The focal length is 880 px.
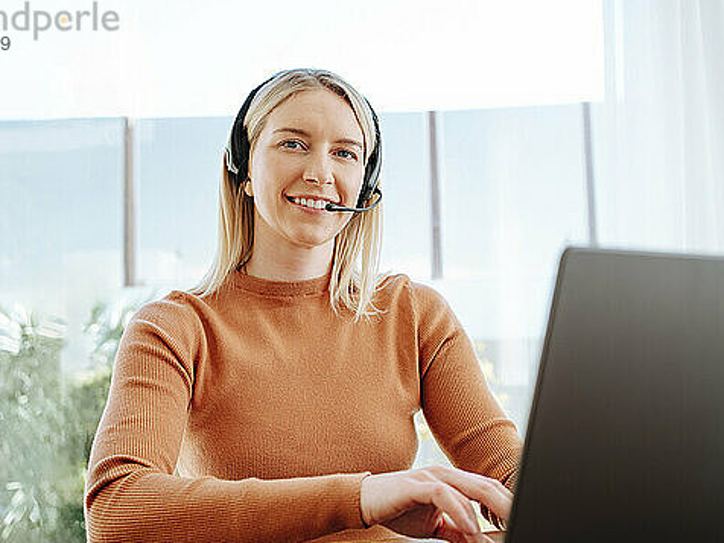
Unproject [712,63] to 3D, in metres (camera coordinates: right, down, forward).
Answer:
(0.91, -0.54, 2.30)

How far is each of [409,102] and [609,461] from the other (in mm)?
2003

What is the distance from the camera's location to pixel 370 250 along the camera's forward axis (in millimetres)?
1313

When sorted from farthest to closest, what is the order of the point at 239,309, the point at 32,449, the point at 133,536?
the point at 32,449, the point at 239,309, the point at 133,536

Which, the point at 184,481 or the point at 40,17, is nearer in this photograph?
the point at 184,481

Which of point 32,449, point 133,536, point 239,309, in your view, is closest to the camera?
point 133,536

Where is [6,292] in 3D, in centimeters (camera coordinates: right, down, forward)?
(-89, 5, 220)

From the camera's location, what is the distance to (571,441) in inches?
17.2

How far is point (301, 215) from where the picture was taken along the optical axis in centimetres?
119

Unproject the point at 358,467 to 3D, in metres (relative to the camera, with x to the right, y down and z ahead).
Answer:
(0.00, 0.25, 1.14)

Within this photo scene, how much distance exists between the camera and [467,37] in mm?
2382

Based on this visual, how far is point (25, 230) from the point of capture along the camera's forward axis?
7.30ft

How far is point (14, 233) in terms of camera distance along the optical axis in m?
2.22

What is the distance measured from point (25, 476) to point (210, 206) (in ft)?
2.67

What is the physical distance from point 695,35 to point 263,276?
1594 mm

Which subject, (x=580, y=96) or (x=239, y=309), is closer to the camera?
(x=239, y=309)

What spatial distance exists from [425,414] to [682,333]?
2.62ft

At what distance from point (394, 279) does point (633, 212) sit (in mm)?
1215

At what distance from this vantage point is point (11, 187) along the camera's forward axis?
87.9 inches

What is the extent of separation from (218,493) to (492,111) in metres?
1.76

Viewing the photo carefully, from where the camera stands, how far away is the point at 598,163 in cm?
237

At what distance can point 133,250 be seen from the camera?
2259mm

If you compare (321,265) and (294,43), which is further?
(294,43)
